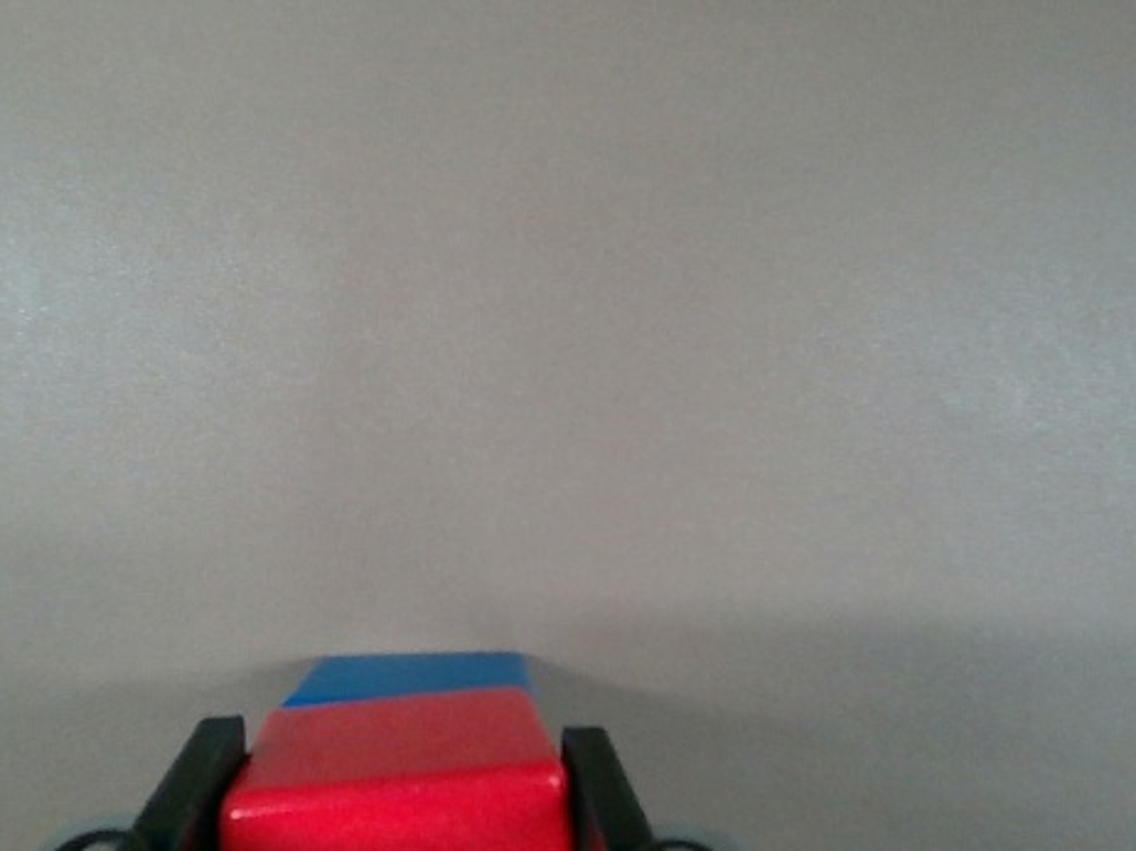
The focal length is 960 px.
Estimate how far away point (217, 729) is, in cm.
15.0
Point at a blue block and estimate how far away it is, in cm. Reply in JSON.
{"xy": [347, 677], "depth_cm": 21.6}
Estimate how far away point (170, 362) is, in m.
0.237
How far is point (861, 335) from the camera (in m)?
0.234
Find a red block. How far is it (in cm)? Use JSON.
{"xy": [389, 830], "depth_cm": 13.5}
